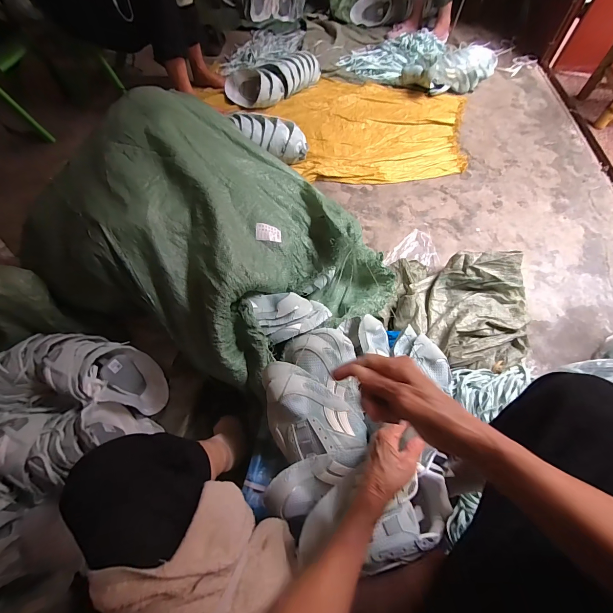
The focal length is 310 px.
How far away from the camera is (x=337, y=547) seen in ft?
1.121

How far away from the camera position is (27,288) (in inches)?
28.76

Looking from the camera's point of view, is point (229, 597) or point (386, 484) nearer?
point (229, 597)

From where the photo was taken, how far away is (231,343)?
25.26 inches

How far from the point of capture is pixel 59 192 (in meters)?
0.720

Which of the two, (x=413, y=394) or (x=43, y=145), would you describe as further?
(x=43, y=145)

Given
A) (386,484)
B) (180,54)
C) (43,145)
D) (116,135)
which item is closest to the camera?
(386,484)

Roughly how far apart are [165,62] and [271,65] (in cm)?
43.2

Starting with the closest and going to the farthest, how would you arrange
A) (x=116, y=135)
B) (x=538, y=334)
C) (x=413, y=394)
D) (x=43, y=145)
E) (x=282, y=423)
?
(x=413, y=394) → (x=282, y=423) → (x=116, y=135) → (x=538, y=334) → (x=43, y=145)

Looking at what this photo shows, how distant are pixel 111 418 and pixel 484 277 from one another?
3.439 feet

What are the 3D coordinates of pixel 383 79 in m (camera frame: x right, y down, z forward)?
(0.389, -1.144, 1.572)

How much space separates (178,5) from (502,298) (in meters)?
1.558

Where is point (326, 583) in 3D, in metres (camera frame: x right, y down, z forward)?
(0.021, 0.286, 0.321)

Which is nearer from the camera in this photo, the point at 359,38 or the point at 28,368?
the point at 28,368

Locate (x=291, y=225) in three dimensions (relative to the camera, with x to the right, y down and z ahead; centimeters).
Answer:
(-3.7, -19.6, 75.6)

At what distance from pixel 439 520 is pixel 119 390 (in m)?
0.726

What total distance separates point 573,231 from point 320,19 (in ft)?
6.064

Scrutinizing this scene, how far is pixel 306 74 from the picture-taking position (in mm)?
1469

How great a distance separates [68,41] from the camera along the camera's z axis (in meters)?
1.354

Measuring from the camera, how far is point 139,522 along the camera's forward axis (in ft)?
1.009

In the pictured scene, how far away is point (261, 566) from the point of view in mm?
344

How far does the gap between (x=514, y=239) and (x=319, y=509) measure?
3.532ft

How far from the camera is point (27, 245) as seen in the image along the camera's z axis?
2.636ft
